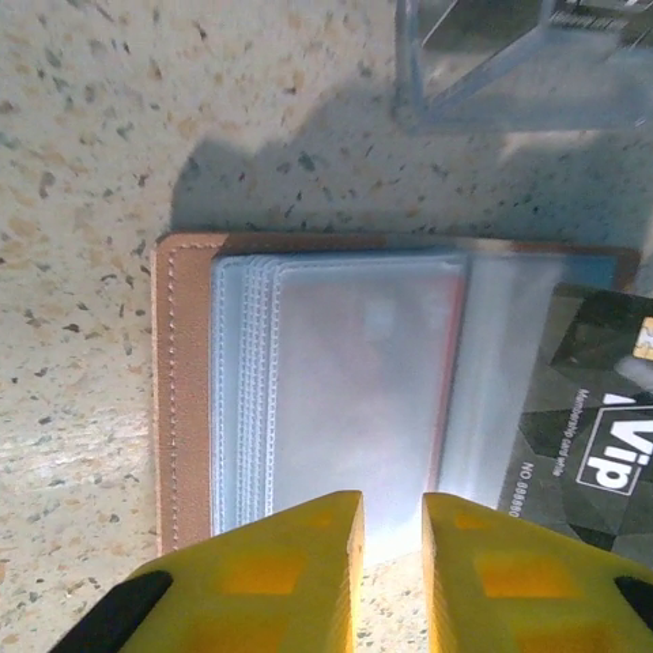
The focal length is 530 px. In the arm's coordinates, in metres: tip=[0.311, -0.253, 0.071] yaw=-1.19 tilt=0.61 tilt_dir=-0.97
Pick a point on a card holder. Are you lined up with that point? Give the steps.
Card holder: at (181, 395)
Spot straight below the gripper: (287, 414)
Offset right in the image: about -0.022 m
Offset up in the image: about 0.008 m
Image right, in the arm's axes = (cos(yaw), sin(yaw)) = (cos(-1.19), sin(-1.19)) = (0.372, -0.928)
Image up, in the arm's axes = (-sin(yaw), cos(yaw)) = (0.928, 0.372)
Move = offset right * image right + offset up * image up = -0.022 * (0.372, -0.928) + 0.008 * (0.928, 0.372) = (-0.001, 0.023) m
Target = tip + move = (0.311, -0.253) + (-0.001, 0.023) = (0.310, -0.230) m
Length of the move = sqrt((-0.001)^2 + 0.023^2) = 0.023 m
Lined up (within 0.02 m)? 0.023 >= 0.02, so no
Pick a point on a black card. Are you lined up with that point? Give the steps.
Black card: at (630, 422)
Spot straight below the gripper: (287, 414)
Offset right in the image: about 0.082 m
Offset up in the image: about -0.009 m
Image right, in the arm's axes = (cos(yaw), sin(yaw)) = (cos(-1.19), sin(-1.19)) = (0.372, -0.928)
Image up, in the arm's axes = (-sin(yaw), cos(yaw)) = (0.928, 0.372)
Move = offset right * image right + offset up * image up = 0.082 * (0.372, -0.928) + (-0.009) * (0.928, 0.372) = (0.022, -0.079) m
Target = tip + move = (0.311, -0.253) + (0.022, -0.079) = (0.333, -0.332) m
Length of the move = sqrt(0.022^2 + (-0.079)^2) = 0.082 m
Lined up (within 0.02 m)? 0.082 >= 0.02, so no
